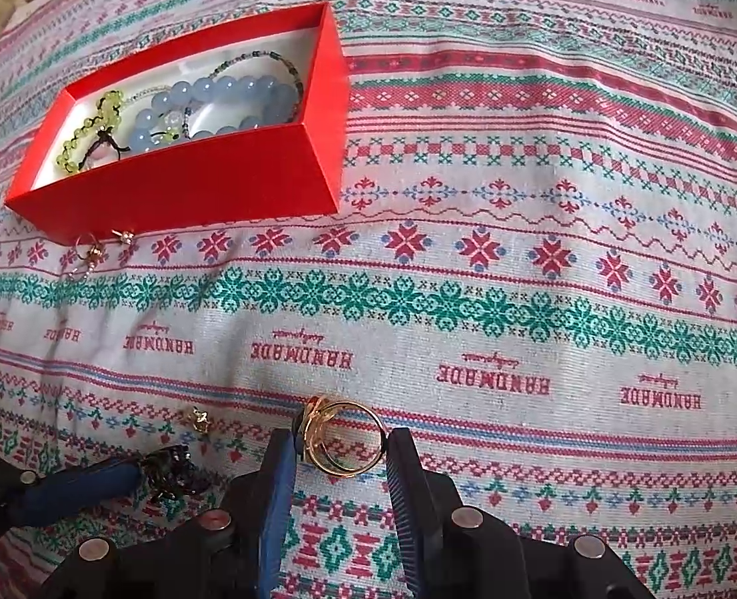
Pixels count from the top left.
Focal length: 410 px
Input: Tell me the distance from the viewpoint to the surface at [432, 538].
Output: 71 mm
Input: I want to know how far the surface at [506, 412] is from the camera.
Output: 134 mm
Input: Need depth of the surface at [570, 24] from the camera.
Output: 215 mm
